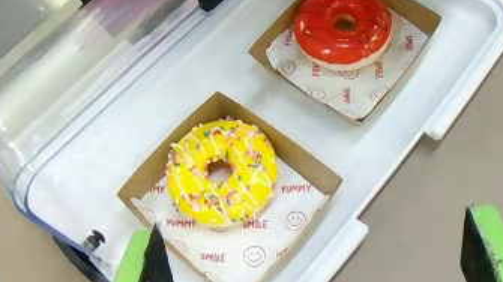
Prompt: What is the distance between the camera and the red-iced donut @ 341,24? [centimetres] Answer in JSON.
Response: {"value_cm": 51.7}

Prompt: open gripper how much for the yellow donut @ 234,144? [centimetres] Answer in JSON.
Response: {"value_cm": 9.0}

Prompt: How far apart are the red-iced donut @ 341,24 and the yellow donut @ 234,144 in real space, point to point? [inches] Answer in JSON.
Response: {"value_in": 6.2}

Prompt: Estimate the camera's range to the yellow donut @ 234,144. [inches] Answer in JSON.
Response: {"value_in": 17.5}

